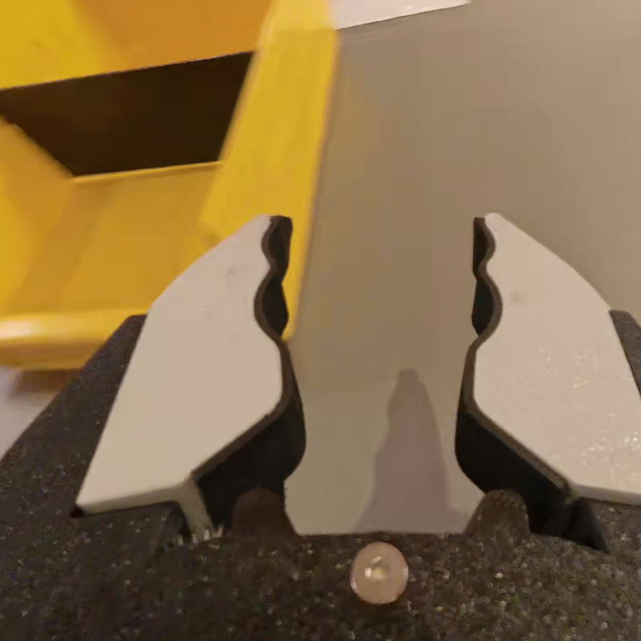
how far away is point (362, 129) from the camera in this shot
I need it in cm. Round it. Around 30 cm.
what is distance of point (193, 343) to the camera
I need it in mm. Around 89 mm.
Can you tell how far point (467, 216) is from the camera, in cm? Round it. Around 25 cm.
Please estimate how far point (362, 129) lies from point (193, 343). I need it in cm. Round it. Around 26 cm.
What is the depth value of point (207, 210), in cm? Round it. Around 16 cm.
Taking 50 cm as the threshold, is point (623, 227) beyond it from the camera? No.
